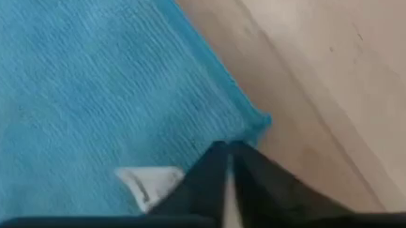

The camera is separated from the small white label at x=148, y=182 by 12 cm.
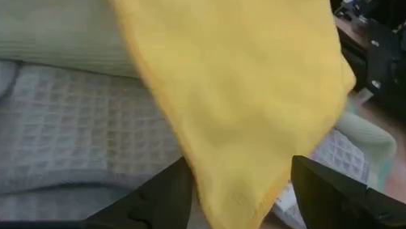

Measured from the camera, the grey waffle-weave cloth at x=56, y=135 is 12 cm away.
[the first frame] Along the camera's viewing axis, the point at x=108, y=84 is 12 cm out.
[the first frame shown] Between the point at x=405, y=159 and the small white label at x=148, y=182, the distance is 10 cm.
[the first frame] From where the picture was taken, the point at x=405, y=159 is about 12 cm away.
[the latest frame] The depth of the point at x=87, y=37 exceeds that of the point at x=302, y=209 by 5 cm.
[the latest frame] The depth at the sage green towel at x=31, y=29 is 14 cm.
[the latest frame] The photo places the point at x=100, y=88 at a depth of 14 cm.
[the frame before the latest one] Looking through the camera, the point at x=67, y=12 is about 12 cm away.
